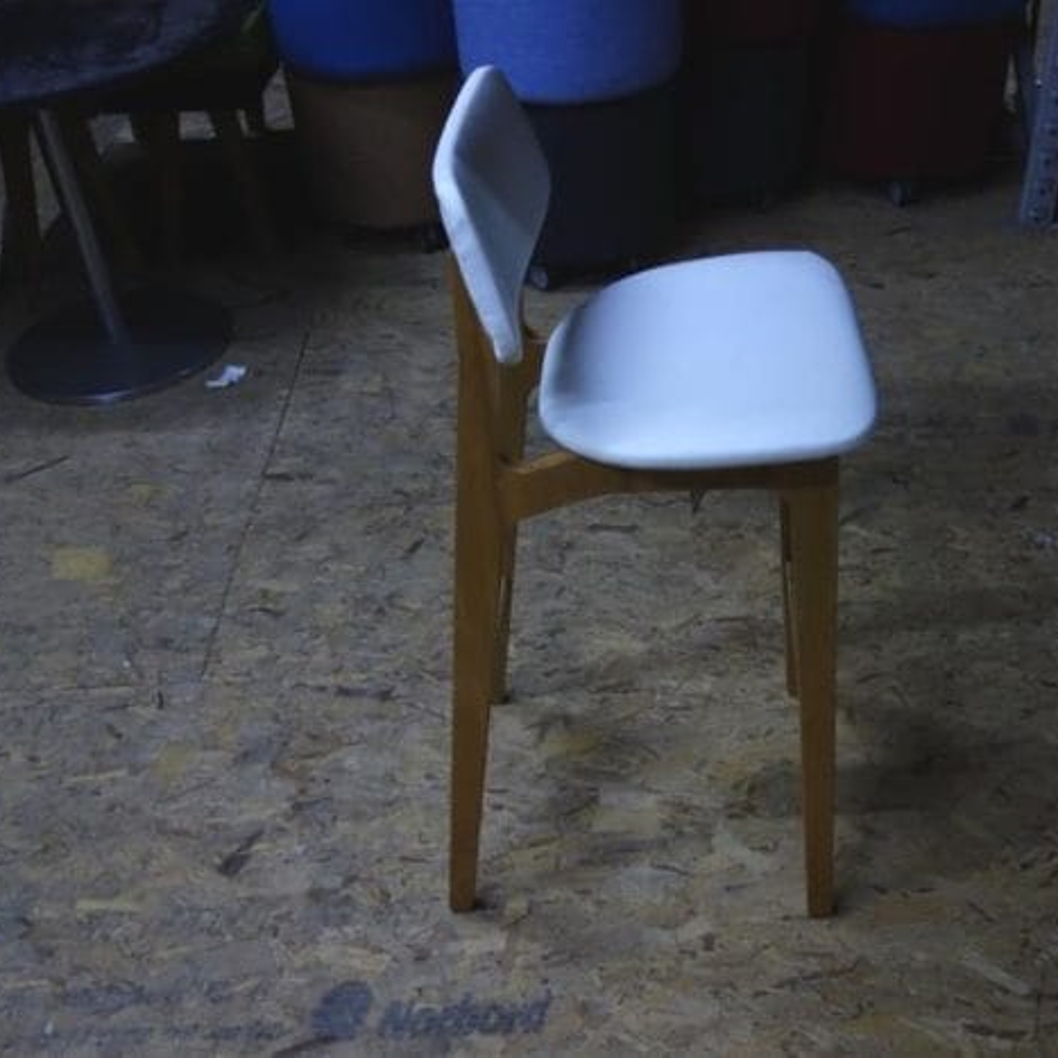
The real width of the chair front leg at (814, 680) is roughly 0.04 m.
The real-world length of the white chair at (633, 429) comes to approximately 1.04 m.
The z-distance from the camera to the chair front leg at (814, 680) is 1.87 m.
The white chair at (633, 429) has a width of 0.48 m.
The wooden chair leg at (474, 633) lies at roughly 1.87 m from the camera.
